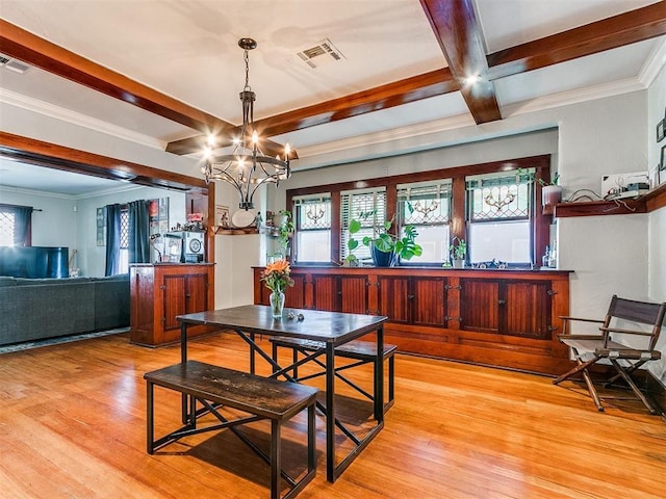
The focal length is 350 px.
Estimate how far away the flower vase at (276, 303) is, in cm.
263.4
